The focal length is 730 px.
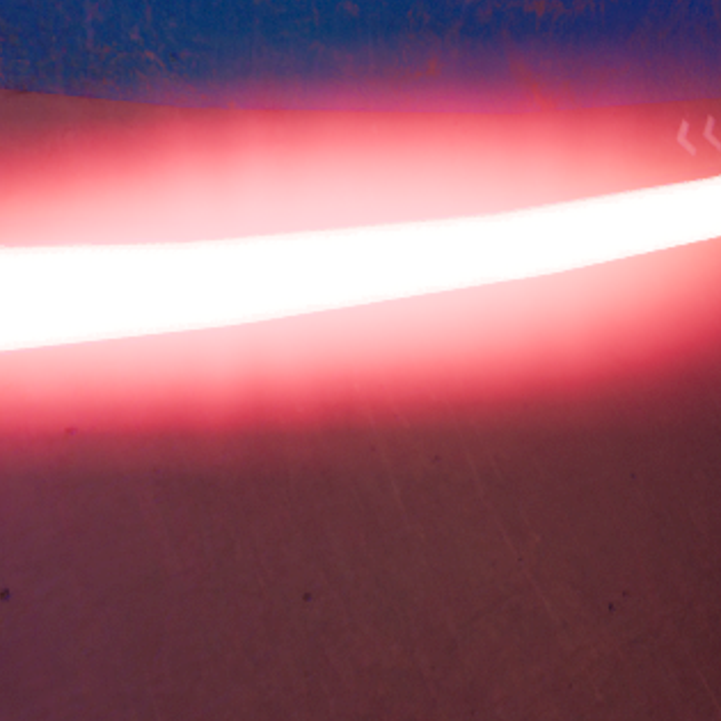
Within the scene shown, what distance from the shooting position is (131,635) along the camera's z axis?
157 inches

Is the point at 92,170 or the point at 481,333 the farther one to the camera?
the point at 481,333

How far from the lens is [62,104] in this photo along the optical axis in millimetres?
4555

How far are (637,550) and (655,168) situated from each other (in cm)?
457

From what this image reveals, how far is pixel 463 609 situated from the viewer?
17.7 ft

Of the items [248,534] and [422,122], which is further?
[422,122]

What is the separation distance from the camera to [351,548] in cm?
513

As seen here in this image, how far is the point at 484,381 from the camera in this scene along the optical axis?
658cm

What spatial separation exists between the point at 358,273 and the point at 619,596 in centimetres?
328

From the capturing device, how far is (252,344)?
5367mm

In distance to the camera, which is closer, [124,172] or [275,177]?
[124,172]

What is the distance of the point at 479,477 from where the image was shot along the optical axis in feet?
19.8

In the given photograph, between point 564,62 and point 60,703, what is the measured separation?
7587 millimetres

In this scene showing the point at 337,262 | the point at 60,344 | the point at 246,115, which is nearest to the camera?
the point at 60,344

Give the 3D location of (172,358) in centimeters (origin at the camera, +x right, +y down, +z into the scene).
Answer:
(-130, -3, 488)

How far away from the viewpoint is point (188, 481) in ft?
15.1

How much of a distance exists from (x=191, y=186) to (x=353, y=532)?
8.91ft

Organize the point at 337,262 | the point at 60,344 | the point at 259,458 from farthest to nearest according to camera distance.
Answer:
1. the point at 337,262
2. the point at 259,458
3. the point at 60,344

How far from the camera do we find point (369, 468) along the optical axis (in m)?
5.51

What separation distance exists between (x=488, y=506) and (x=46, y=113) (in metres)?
4.31

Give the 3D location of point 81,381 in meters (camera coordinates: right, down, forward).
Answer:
(-1.75, 0.12, 4.38)

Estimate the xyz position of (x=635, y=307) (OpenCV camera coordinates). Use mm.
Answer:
(2751, -603, 8144)

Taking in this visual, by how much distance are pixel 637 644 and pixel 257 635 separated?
312 centimetres
